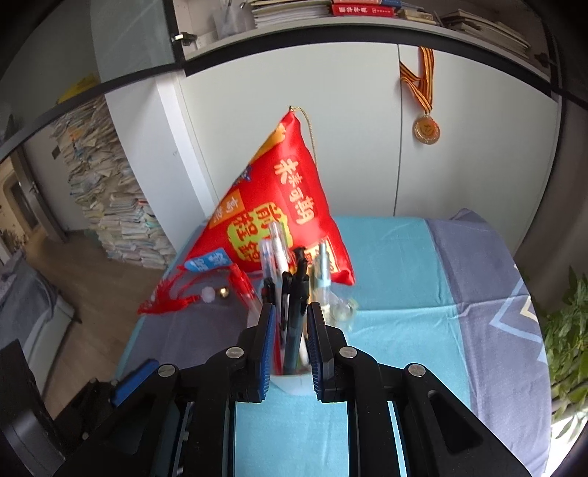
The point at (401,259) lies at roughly 11.2 inches from the camera.
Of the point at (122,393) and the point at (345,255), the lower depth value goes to the point at (122,393).
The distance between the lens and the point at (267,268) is 5.9 inches.
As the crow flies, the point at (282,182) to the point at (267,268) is 4.0 inches.
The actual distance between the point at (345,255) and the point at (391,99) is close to 14.6 inches.
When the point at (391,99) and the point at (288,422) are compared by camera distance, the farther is the point at (391,99).
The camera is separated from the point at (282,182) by 8.4 inches.
